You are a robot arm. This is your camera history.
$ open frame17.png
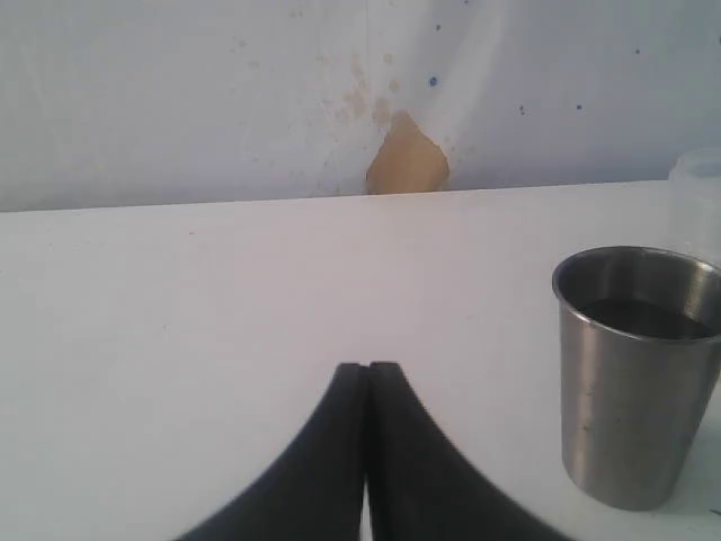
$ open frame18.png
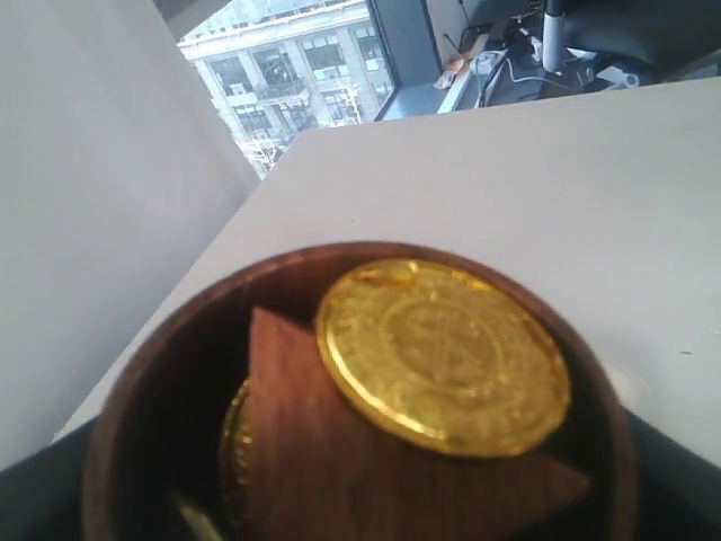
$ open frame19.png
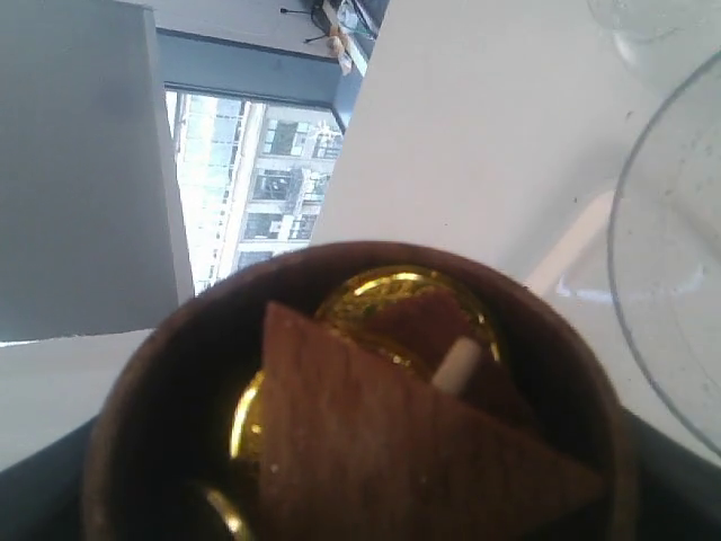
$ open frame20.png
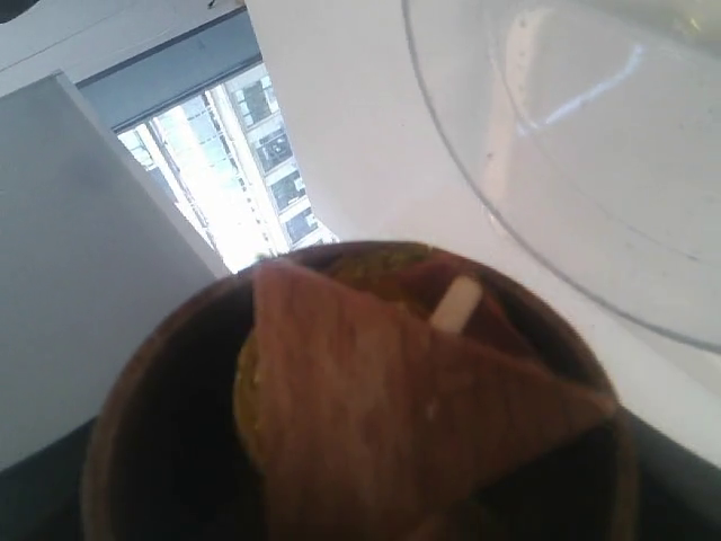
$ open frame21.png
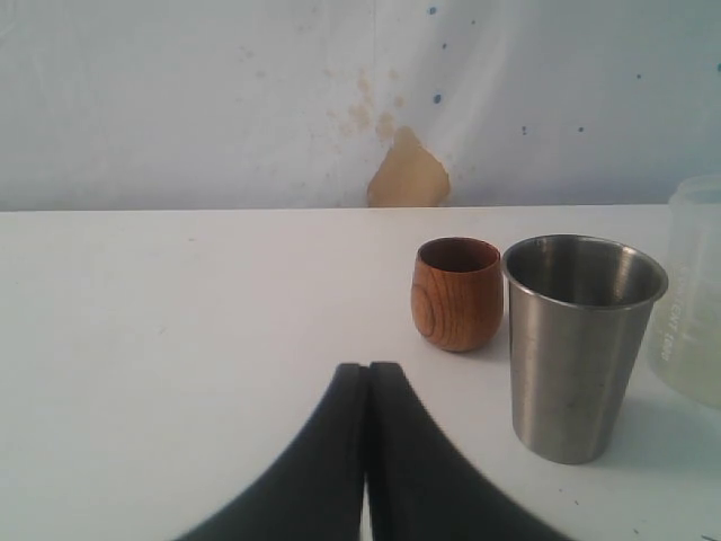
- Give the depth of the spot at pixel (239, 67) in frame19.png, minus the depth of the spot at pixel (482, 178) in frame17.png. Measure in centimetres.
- 134.7cm.
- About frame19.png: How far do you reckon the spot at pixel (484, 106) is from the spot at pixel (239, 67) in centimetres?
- Around 186.1cm.
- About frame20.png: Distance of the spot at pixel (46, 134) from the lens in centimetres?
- Around 157.1cm.
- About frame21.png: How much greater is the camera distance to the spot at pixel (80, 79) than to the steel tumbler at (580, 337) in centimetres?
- Around 40.2cm.
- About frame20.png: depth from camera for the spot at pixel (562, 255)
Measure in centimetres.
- Around 34.7cm.
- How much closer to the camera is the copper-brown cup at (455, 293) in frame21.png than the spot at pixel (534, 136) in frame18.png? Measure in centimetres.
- 11.4cm.
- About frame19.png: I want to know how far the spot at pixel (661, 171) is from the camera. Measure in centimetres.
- Around 12.6cm.
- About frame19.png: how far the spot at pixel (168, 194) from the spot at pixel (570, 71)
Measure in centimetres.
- Around 114.6cm.
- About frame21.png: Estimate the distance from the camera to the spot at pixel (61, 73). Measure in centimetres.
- Around 69.3cm.
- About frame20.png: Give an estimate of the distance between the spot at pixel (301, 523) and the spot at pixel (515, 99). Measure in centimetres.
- Around 27.6cm.
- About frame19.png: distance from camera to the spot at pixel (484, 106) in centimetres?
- Around 40.4cm.
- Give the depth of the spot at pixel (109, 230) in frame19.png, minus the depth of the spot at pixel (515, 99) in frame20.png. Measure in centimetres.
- 88.3cm.
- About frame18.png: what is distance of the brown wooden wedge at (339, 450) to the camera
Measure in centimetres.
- Around 7.0cm.
